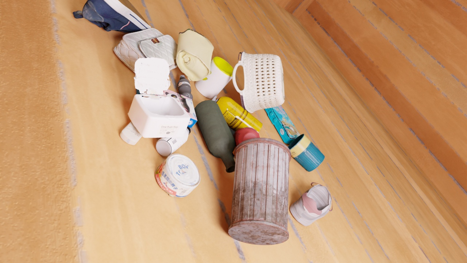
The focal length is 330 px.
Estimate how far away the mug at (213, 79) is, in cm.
104.1
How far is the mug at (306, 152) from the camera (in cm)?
115.3
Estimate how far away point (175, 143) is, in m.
0.748
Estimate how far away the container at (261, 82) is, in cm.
108.3
